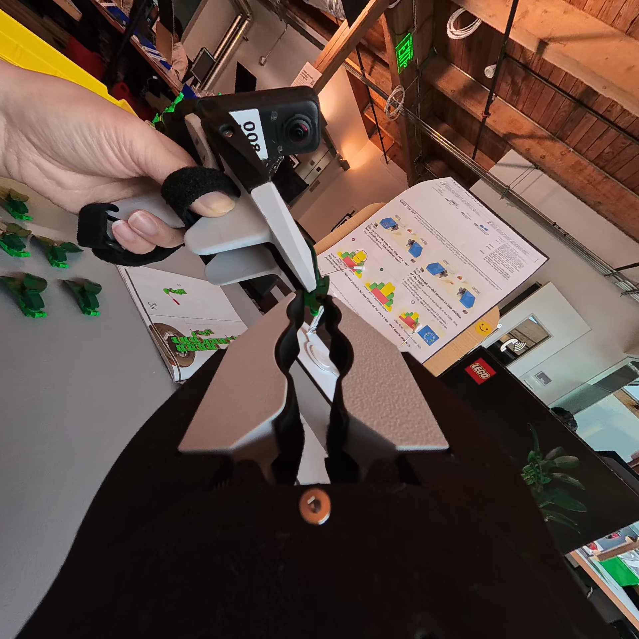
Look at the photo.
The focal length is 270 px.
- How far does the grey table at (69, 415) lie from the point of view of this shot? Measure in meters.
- Approximately 0.203 m.
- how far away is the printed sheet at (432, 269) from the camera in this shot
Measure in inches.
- I'd say 19.7 in.
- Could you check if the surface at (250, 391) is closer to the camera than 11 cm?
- yes
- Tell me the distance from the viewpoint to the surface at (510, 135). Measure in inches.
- 134.8 in or so.
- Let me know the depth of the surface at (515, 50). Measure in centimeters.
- About 284.6 cm.
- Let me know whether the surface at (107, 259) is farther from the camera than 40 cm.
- no
